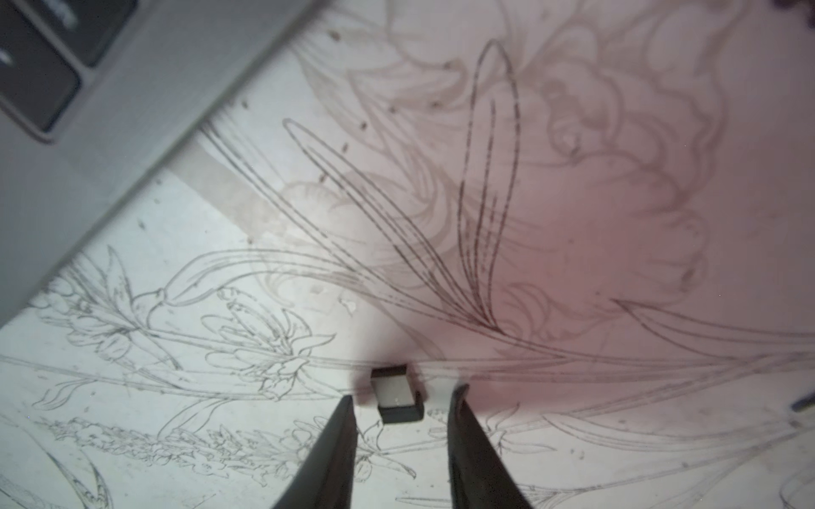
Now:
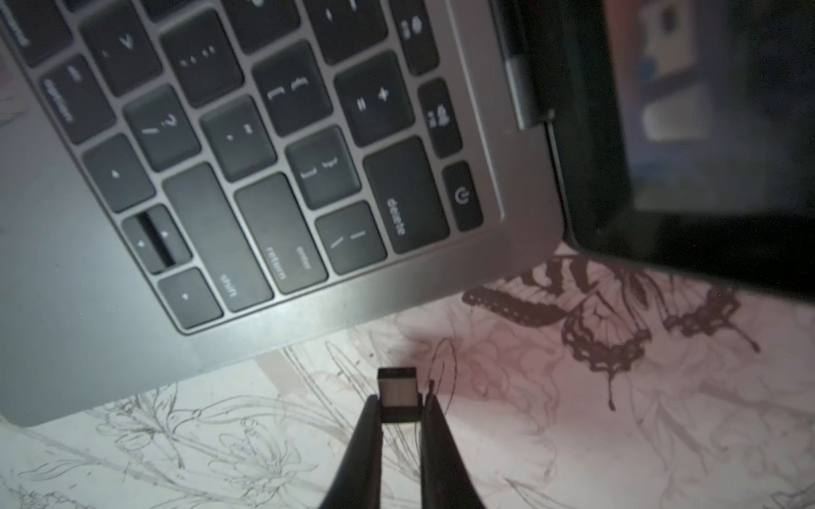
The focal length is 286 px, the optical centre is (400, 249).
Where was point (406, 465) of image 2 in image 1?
[454, 309]
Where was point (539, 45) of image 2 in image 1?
out of view
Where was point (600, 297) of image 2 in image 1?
out of view
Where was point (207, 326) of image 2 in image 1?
[69, 114]
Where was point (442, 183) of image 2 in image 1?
out of view
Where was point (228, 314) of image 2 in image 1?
[87, 75]
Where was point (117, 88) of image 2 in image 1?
out of view
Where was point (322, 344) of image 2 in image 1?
[279, 127]
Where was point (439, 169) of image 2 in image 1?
out of view
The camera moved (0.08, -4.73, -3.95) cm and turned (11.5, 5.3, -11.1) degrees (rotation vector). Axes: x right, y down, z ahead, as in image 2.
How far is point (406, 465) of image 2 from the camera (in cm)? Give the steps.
Match in image 1: (454, 309)
Lens distortion: small, but non-square pixels can throw off triangulation
Estimated depth ~ 11.2 cm
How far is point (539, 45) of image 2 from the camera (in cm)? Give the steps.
Match in image 1: out of view, so can't triangulate
Estimated depth ~ 6.4 cm
